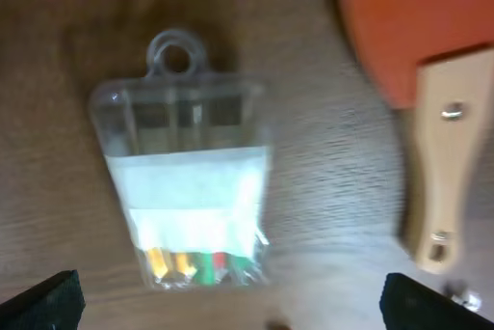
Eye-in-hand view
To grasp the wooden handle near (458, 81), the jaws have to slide right.
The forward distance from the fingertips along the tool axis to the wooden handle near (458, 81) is 2.8 in.
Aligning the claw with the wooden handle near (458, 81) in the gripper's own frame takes 4.0 in right and 2.0 in up.
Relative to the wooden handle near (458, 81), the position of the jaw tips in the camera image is lower.
